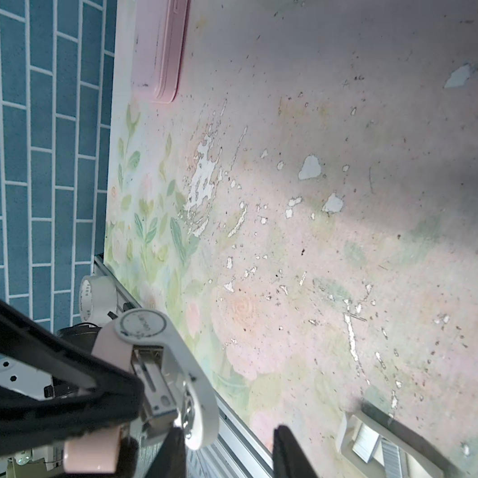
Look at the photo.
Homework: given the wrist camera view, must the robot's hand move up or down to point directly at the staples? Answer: down
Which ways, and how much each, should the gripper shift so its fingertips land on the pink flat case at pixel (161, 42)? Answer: left: 70 mm, up: 149 mm and forward: 376 mm
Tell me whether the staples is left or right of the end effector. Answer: right
